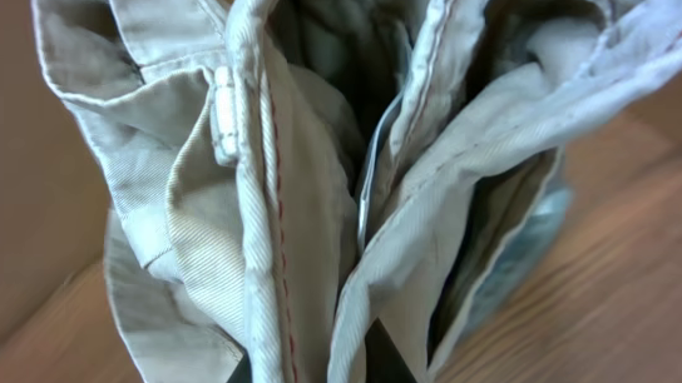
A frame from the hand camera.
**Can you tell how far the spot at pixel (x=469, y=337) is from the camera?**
43.2 cm

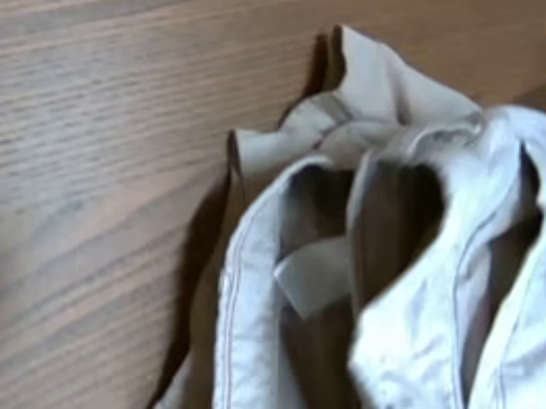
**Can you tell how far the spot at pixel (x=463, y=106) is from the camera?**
42.6 cm

